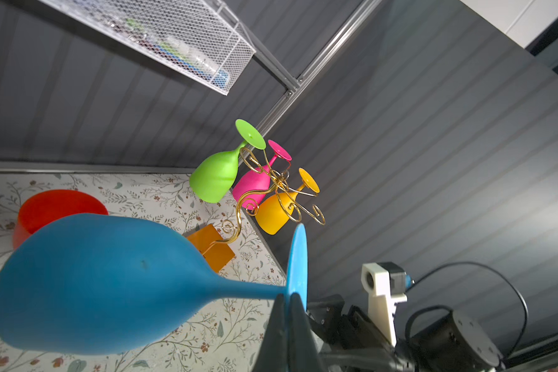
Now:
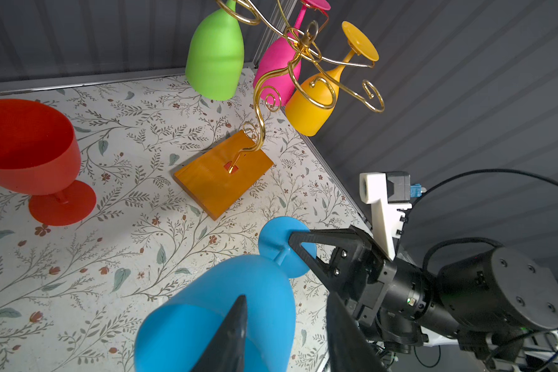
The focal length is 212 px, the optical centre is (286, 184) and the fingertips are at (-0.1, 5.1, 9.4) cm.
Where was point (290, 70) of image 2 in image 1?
[269, 192]
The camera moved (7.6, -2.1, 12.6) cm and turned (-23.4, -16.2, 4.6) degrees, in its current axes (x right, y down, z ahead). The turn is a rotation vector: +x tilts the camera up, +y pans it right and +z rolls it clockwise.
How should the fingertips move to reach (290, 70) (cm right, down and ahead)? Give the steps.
In image 1: (269, 192)
Lens distortion: small
Without the rotation = (269, 192) rotated by (23.4, 16.2, -4.6) degrees = (328, 99)
Disparity in x = 328 − 290 = 38 px
Pixels from centre = 328 − 286 = 42 px
Depth = (focal length × move right − pixels from centre × move ahead) ÷ disparity = (212 × 7.6 − 42 × 12.6) ÷ 38 = (1611.2 − 529.2) ÷ 38 = 1082 ÷ 38 = 28.5 cm
Right of the camera ≈ 0.5 cm
Down from the camera ≈ -14.4 cm
Offset = (right, down, depth) − fingertips = (0.5, -14.4, 28.5) − (-0.1, 5.1, 9.4) = (0.6, -19.5, 19.1) cm
Between the fingers? no
